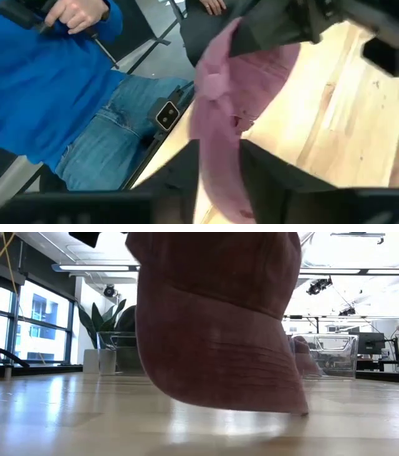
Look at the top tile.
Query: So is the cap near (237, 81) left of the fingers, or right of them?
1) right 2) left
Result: 1
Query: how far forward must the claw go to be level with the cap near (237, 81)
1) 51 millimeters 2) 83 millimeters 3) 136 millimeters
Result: 2
